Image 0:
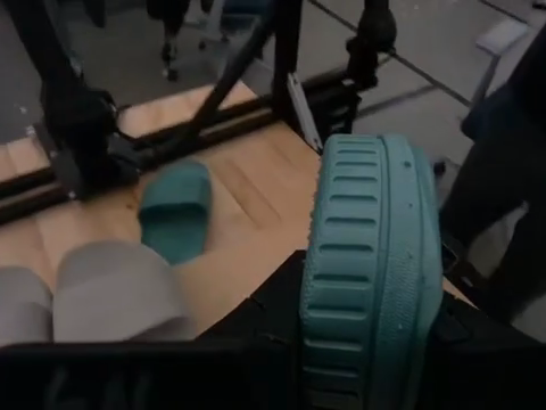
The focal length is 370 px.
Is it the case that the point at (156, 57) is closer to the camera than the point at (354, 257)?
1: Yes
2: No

2

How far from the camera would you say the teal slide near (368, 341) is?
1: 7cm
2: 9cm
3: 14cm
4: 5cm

1

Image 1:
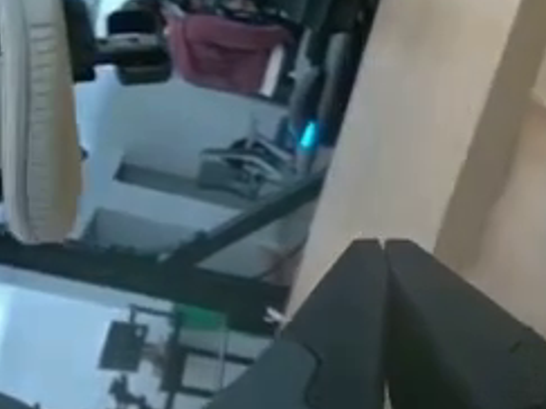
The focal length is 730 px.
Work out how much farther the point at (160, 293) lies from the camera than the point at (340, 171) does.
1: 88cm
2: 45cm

2

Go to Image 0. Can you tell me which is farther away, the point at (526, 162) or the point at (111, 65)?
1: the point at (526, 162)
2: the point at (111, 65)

2

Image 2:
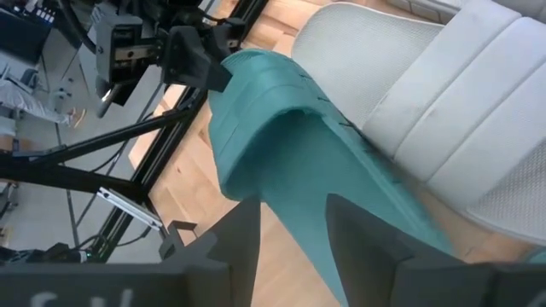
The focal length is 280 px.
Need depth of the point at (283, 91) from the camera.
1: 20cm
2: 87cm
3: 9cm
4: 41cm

1

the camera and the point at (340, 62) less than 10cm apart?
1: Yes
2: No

2

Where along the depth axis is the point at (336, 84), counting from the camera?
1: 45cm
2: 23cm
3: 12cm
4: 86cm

2

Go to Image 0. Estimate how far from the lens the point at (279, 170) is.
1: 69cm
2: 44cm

1

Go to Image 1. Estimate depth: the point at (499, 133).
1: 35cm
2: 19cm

2

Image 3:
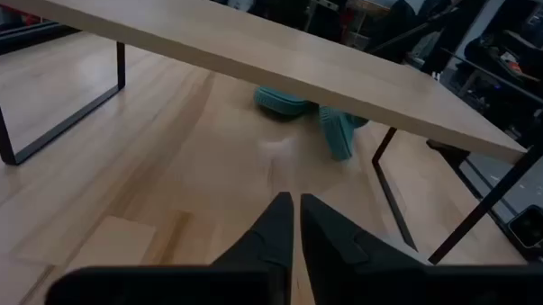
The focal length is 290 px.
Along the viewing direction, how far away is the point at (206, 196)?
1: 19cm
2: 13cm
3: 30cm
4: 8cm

3

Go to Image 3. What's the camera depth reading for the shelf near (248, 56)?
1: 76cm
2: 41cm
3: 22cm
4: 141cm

3

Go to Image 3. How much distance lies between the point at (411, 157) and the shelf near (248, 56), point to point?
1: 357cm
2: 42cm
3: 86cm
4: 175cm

2

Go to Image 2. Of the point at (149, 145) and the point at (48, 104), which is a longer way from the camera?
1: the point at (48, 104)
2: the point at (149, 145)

1

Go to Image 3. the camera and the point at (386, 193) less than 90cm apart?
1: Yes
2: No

1

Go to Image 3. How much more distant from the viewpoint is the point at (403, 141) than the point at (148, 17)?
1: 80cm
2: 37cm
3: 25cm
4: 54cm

2

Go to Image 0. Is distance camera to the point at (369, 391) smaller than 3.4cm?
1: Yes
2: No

2

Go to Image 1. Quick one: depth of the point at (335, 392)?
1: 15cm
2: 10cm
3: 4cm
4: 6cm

4

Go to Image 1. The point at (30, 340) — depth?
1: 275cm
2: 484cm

2

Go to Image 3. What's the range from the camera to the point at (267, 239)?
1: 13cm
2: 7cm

2

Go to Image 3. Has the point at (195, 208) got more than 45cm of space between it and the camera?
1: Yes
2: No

2

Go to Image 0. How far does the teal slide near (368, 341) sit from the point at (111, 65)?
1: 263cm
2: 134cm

1

